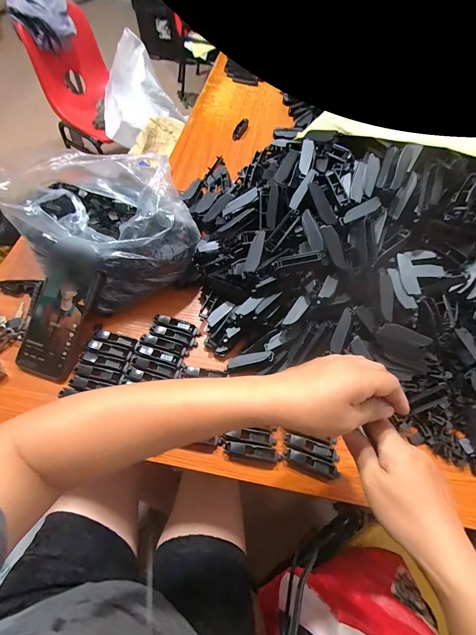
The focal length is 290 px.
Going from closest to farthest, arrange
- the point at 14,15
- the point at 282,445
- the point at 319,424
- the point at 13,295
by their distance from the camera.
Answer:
the point at 319,424, the point at 282,445, the point at 13,295, the point at 14,15

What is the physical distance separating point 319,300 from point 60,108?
1.640 m

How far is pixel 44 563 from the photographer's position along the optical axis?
0.401 meters

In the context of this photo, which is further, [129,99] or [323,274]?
[129,99]

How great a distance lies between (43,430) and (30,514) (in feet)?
0.191

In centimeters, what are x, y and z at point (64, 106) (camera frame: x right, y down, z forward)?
(-82.3, -99.6, 137.3)

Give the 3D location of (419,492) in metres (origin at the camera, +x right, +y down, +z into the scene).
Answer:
(0.145, 0.140, 0.232)

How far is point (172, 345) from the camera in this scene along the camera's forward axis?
0.434 metres

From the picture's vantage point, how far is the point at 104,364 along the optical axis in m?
0.423

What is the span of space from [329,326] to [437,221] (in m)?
0.210

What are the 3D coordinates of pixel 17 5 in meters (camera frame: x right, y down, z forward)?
(-0.825, -1.167, 1.085)

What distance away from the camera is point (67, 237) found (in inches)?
14.78

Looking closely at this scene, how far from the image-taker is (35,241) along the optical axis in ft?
1.442

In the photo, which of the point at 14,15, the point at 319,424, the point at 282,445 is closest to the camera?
the point at 319,424

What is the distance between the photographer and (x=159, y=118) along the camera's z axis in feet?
4.240

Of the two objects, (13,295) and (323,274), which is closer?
(323,274)

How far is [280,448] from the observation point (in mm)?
389

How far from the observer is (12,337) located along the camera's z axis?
44.2 cm

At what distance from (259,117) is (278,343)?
2.246ft

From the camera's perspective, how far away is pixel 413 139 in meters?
0.419

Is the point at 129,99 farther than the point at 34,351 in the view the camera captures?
Yes

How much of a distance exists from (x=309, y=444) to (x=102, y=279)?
379mm

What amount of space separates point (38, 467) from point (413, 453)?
293 mm
